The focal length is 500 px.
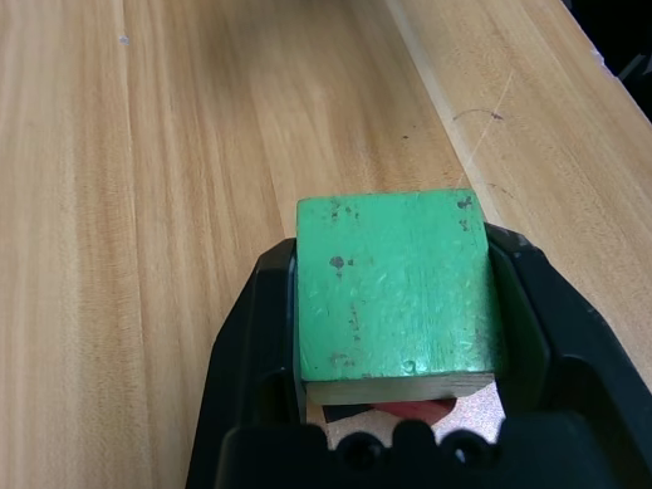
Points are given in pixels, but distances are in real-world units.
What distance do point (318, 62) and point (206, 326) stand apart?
136 millimetres

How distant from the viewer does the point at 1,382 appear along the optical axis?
0.536 feet

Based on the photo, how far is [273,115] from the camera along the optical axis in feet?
0.72

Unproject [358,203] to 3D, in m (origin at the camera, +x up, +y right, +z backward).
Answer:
(0.010, 0.007, -0.114)

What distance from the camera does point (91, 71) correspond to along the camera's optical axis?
0.747ft

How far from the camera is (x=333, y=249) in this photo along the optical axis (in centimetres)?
10.9

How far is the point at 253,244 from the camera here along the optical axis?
19.1 centimetres

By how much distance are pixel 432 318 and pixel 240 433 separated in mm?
50

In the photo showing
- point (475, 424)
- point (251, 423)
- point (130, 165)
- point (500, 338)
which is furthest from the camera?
point (130, 165)

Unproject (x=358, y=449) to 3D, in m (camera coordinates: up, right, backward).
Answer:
(-0.026, 0.004, -0.064)

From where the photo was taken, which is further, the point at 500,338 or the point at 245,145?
the point at 245,145

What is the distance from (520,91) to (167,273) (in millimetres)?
177

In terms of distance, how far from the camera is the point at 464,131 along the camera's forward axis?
0.22 metres

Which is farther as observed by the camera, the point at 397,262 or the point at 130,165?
the point at 130,165

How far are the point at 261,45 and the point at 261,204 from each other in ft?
0.29

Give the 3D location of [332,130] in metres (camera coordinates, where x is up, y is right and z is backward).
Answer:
(0.050, 0.003, -0.218)

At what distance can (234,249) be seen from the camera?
19.0cm

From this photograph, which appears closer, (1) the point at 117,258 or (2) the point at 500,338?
(2) the point at 500,338

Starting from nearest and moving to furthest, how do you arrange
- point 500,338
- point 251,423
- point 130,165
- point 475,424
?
point 251,423 < point 500,338 < point 475,424 < point 130,165

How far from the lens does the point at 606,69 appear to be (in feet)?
0.78

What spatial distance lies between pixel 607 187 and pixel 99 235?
0.678 feet

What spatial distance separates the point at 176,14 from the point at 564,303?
0.23 meters

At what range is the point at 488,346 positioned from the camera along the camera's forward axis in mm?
99
